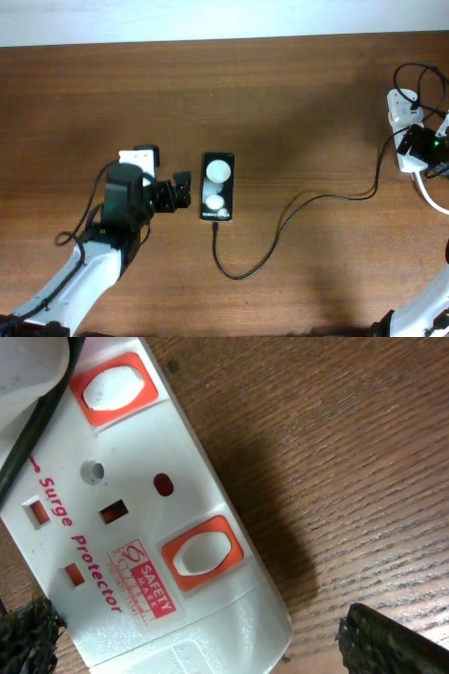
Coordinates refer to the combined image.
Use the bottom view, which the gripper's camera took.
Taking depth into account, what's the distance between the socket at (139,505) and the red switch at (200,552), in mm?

22 millimeters

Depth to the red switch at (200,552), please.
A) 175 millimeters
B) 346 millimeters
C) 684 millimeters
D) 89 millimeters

D) 89 millimeters

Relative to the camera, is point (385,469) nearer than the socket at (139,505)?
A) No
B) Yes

A) No

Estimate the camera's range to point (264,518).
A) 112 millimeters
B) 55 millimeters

A) 112 millimeters

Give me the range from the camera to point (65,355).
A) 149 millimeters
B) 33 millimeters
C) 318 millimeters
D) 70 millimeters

D) 70 millimeters

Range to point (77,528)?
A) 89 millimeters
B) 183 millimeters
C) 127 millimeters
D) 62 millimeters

A) 89 millimeters

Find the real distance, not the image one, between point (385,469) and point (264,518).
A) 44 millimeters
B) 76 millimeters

A) 44 millimeters

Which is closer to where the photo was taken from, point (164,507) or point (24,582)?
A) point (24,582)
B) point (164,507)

B) point (164,507)

